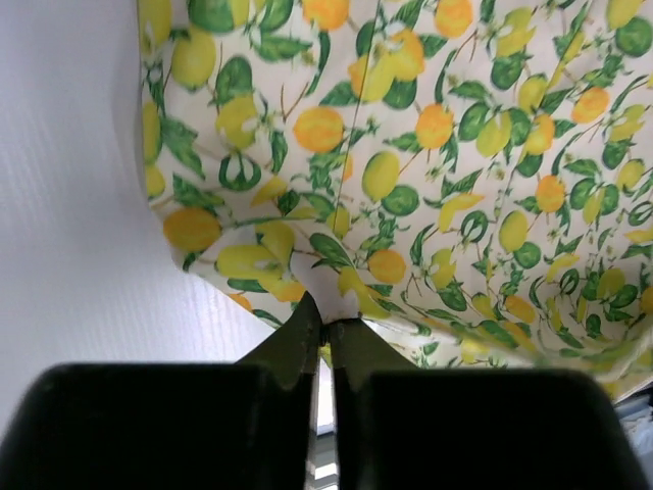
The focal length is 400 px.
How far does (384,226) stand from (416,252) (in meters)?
0.027

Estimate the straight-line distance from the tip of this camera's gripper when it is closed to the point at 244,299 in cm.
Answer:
4.4

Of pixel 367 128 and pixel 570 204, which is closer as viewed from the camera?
pixel 367 128

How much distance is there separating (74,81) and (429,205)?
0.162m

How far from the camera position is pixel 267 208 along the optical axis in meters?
0.179

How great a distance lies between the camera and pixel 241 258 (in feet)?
0.559

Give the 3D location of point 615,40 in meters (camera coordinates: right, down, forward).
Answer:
(0.155, -0.106, 0.208)

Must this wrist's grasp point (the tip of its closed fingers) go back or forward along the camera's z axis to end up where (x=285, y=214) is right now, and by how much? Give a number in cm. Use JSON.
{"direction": "forward", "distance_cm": 3.3}

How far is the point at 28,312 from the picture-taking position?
156mm

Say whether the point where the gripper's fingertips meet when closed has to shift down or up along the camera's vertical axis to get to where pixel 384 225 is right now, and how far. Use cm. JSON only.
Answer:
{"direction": "up", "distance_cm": 2.6}

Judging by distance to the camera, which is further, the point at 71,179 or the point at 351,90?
the point at 351,90

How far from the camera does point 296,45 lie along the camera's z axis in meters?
0.160

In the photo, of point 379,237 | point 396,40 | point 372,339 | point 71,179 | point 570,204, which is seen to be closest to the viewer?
point 372,339

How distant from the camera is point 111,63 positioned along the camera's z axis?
0.454ft

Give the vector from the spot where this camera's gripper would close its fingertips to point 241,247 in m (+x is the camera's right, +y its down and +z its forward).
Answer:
(-0.033, -0.015, 0.021)

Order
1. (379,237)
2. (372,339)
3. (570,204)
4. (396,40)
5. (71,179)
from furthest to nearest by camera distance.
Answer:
(570,204) → (379,237) → (396,40) → (71,179) → (372,339)

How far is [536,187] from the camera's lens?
0.751ft

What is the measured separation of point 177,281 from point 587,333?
0.273 meters

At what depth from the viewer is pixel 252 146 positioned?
16.8 cm

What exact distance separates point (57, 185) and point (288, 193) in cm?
8.8

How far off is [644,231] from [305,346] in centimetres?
29.3

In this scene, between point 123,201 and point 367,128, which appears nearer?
point 123,201

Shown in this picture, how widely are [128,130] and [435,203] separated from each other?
14.7 centimetres

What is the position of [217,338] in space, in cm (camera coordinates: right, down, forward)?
(-5.1, 4.7, 19.3)

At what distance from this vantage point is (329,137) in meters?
0.179

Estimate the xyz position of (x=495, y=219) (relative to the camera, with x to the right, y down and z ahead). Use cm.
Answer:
(9.9, -1.3, 22.8)

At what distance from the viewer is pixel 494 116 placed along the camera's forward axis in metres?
0.204
